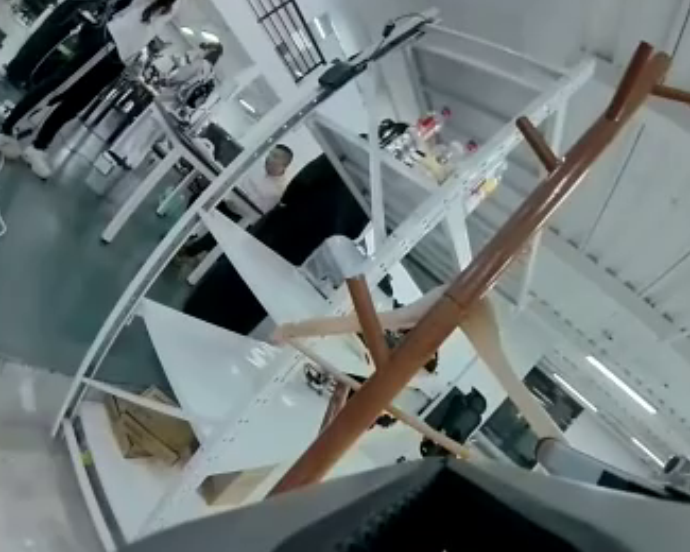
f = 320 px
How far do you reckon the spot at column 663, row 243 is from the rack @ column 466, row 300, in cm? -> 253.6cm.
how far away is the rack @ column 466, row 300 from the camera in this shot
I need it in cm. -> 28.6cm.
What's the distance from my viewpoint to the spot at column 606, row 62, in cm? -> 117.9cm.
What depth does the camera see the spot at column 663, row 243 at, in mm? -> 1599mm.
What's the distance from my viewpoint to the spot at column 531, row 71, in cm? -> 68.7cm.
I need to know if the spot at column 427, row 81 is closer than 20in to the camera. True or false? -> False.
